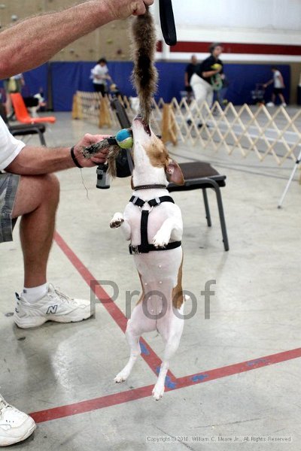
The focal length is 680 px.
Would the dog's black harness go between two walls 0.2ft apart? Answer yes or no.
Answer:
No.
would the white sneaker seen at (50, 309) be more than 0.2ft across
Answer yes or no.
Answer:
Yes.
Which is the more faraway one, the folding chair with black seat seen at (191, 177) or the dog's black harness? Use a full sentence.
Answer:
Given the folding chair with black seat seen at (191, 177) and the dog's black harness, the farther one from the lens is the folding chair with black seat.
